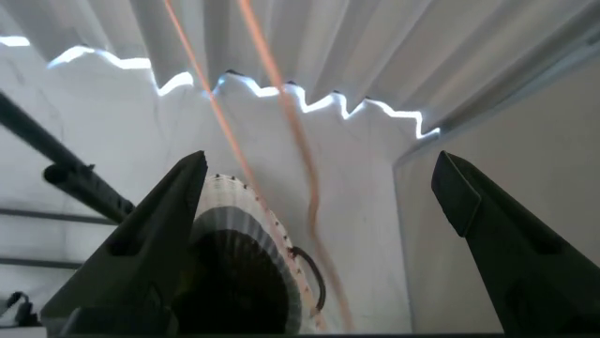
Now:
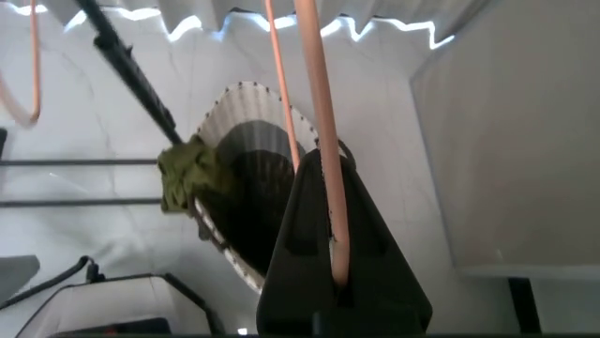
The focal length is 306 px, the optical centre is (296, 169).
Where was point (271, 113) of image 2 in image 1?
[246, 205]
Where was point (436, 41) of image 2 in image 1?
[422, 132]
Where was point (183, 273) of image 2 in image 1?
out of view
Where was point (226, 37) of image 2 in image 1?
[217, 97]
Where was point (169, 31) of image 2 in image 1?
[158, 84]
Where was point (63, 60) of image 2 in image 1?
[38, 97]
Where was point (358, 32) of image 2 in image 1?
[349, 111]
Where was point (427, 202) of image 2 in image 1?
[398, 298]
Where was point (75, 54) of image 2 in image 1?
[53, 93]
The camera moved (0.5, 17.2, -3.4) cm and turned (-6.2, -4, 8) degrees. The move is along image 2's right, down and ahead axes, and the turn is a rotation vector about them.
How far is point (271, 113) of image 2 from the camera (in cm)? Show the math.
Same point in image 1: (246, 205)
Lens distortion: small
Without the rotation = (246, 205) rotated by (6.2, 4, -8) degrees = (271, 177)
Parallax in y = 177 - 113 = 64 px
Pixels from centre = 177 - 169 = 8 px
Depth = (focal length * move down - pixels from centre * move ahead) / parallax = (306 * 17.2 - 8 * (-3.4)) / 64 = (5263.2 - (-27.2)) / 64 = 5290.4 / 64 = 82.7 cm
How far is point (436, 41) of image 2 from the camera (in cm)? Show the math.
Same point in image 1: (422, 132)
Lens distortion: small
Without the rotation = (422, 132) rotated by (6.2, 4, -8) degrees = (442, 76)
Parallax in y = 76 - 41 = 35 px
Pixels from centre = 76 - 169 = -93 px
Depth = (focal length * move down - pixels from centre * move ahead) / parallax = (306 * 17.2 - (-93) * (-3.4)) / 35 = (5263.2 - 316.2) / 35 = 4947 / 35 = 141.3 cm
